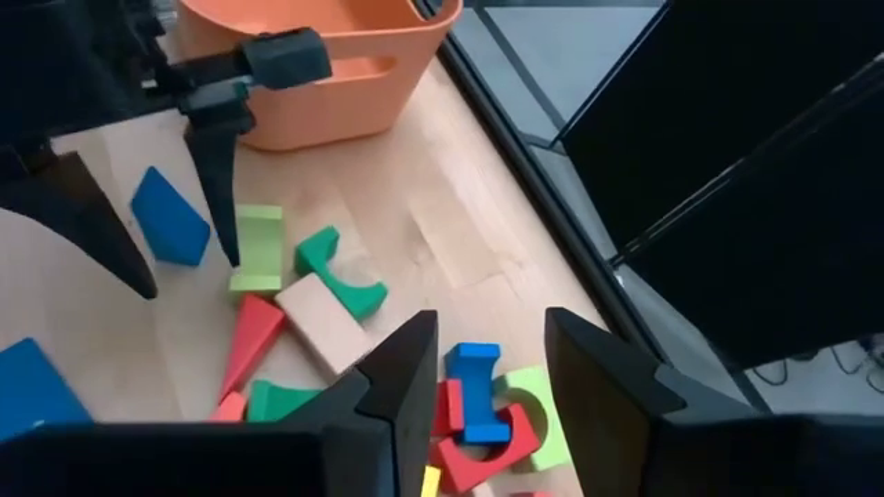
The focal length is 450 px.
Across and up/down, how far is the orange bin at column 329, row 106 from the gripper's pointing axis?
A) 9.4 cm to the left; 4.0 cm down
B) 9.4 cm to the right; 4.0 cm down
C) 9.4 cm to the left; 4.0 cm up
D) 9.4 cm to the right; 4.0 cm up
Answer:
C
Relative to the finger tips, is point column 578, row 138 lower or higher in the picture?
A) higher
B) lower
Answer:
A
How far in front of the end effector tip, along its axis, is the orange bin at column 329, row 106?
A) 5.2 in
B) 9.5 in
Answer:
B
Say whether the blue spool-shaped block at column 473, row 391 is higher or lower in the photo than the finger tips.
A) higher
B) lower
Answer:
B
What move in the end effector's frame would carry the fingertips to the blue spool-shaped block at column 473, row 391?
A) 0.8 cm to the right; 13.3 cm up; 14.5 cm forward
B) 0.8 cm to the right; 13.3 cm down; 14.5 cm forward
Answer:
B
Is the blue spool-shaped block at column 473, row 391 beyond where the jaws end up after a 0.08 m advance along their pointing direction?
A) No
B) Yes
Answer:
B
